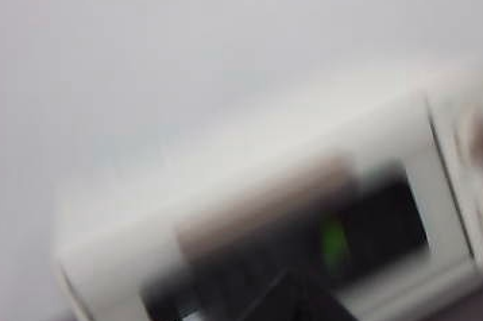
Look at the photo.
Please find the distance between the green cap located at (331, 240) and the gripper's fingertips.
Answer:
about 35.8 centimeters
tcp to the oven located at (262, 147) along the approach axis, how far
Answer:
about 34.7 centimeters
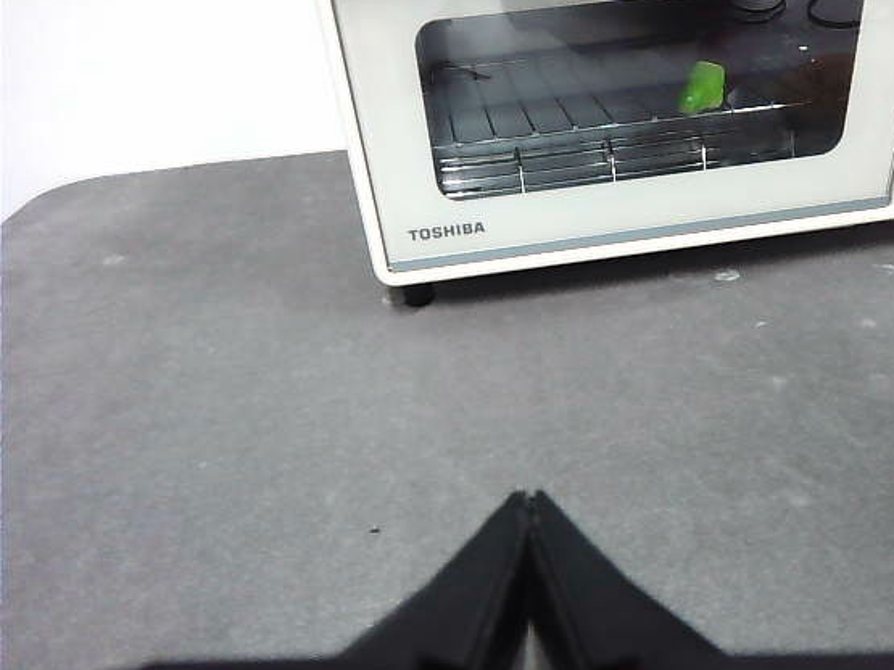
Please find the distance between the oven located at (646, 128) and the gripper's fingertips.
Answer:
about 31.3 centimeters
